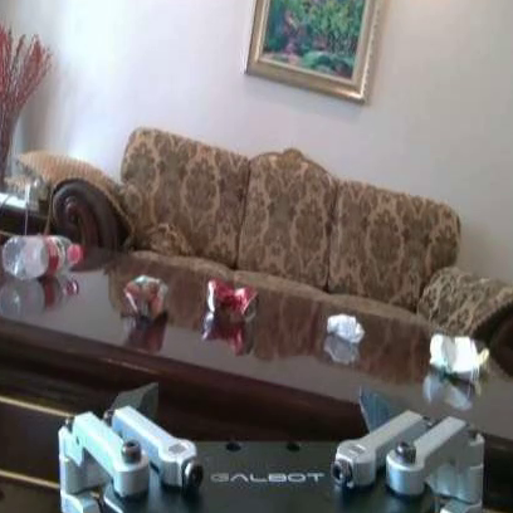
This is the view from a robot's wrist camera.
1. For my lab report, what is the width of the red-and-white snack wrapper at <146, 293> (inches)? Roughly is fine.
3 in
